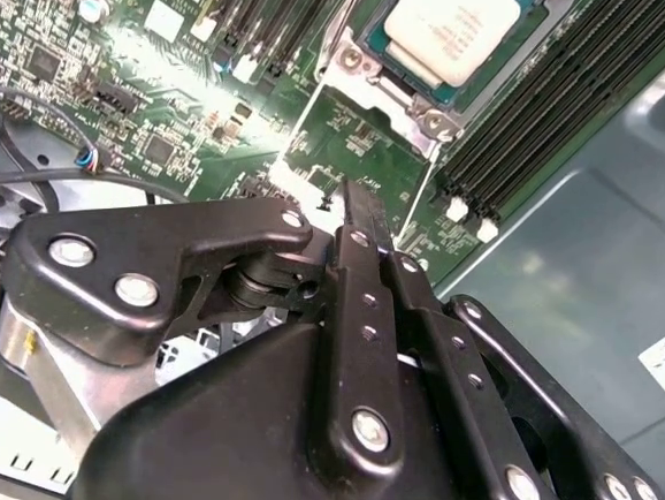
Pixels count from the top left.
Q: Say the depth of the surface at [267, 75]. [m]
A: About 0.181 m.
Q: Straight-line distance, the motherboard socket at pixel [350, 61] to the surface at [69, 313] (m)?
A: About 0.158 m.
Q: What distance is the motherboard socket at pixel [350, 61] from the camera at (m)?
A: About 0.188 m.
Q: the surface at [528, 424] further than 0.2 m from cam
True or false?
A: False.
